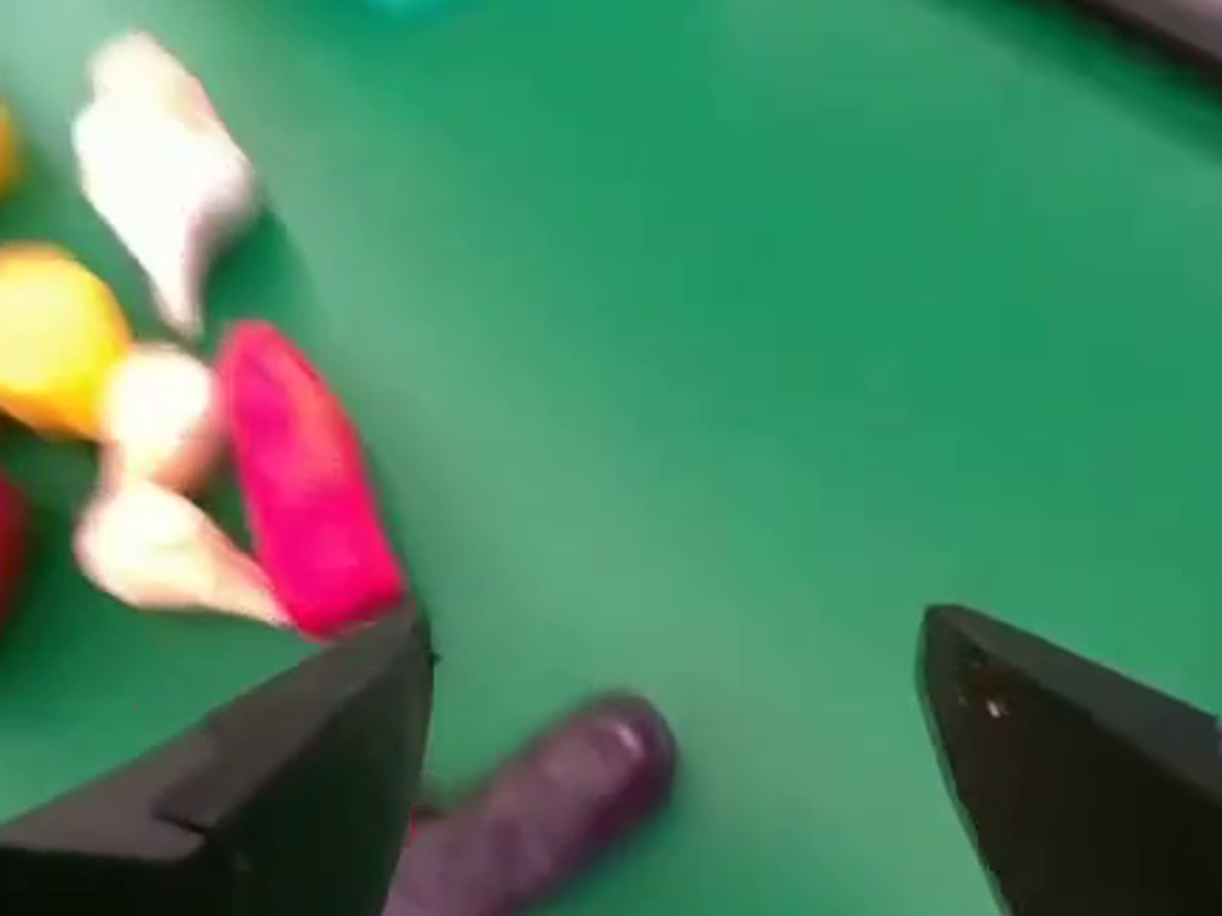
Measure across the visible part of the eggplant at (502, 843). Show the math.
Physical size: about 3.2 cm
Edge pixels: (470, 792), (539, 900)
Apparent size = sqrt((539 - 470)^2 + (900 - 792)^2) = 128 px
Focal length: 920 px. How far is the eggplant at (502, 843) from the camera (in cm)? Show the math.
Distance from the camera = focal length * physical size / apparent size = 920 * 3.2 / 128 = 23.0 cm
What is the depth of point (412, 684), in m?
0.097
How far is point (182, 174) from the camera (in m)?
0.335
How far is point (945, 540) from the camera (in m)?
0.281
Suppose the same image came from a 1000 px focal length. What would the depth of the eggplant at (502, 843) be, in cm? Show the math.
Distance from the camera = focal length * physical size / apparent size = 1000 * 3.2 / 128 = 25.0 cm
